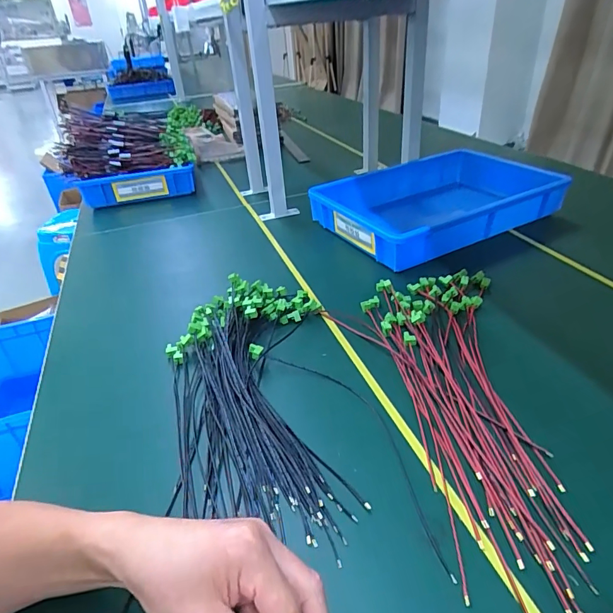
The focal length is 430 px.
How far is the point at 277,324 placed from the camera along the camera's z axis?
620mm

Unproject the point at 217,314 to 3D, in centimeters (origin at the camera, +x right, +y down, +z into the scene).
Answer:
(-12.6, 1.1, 61.5)

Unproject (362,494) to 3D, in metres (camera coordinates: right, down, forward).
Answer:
(0.052, 0.175, 0.404)

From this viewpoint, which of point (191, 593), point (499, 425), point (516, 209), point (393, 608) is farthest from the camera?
point (516, 209)

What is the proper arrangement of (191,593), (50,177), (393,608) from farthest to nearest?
(50,177)
(393,608)
(191,593)

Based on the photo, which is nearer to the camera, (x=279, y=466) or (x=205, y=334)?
(x=279, y=466)

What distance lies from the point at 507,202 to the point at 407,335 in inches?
14.09

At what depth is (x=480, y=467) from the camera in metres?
0.418

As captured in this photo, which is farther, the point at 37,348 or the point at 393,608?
the point at 37,348

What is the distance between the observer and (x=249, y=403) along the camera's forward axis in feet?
1.595

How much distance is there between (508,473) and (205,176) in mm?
951

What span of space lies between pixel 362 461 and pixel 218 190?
0.799 metres

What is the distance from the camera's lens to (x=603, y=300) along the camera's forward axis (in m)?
0.626

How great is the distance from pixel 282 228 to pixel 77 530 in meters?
0.699

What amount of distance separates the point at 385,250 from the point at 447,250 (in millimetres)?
119

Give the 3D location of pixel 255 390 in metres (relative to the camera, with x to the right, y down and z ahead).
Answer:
(-0.060, 0.099, 0.515)

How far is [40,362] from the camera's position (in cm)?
110.3

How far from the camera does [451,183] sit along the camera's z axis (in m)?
1.011

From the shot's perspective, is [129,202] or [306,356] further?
[129,202]

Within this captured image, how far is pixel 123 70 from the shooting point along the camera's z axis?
2126 millimetres

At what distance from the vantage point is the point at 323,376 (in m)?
0.536

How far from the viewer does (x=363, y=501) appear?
15.67 inches
